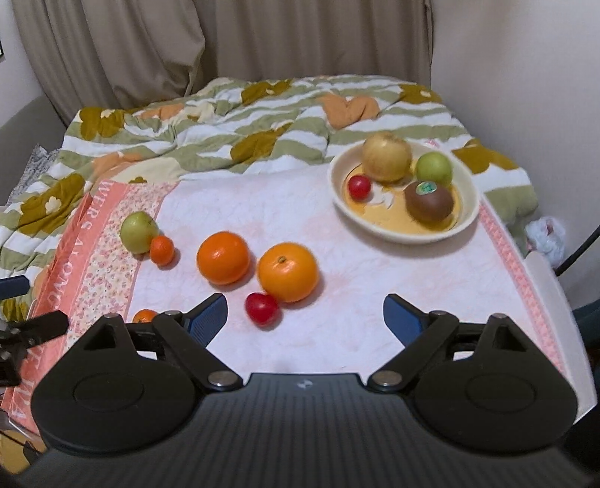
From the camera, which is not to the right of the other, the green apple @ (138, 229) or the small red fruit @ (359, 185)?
The green apple
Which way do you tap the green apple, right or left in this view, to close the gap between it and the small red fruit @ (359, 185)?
Right
